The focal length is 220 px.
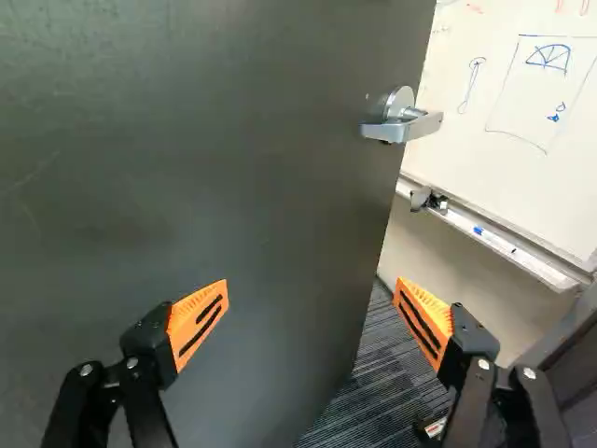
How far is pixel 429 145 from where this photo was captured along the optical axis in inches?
32.23

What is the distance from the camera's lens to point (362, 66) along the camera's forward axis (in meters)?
0.28

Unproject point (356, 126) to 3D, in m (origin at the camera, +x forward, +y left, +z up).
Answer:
(0.320, -0.072, 0.154)

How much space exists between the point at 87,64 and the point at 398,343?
127.0 cm

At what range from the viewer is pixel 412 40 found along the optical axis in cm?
32.3

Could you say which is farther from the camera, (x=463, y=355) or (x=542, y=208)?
(x=542, y=208)

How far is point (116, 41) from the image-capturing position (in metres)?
0.13

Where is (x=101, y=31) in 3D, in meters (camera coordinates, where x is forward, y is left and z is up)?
(0.127, 0.124, 0.122)

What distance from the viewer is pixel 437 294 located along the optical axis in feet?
3.48

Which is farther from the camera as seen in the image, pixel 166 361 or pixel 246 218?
pixel 246 218

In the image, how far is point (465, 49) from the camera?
63.8cm

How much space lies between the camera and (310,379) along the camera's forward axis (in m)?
0.62

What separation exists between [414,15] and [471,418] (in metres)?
0.45

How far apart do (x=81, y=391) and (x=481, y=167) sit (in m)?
0.89

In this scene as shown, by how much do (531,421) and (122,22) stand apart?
0.29 meters

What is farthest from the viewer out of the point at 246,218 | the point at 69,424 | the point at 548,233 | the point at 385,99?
the point at 548,233

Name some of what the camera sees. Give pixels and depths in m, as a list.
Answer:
- blue-marked pen [494, 239]: 0.628 m
- whiteboard [504, 104]: 0.574 m
- silver handle [401, 129]: 0.285 m

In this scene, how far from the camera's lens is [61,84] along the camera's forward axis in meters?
0.12
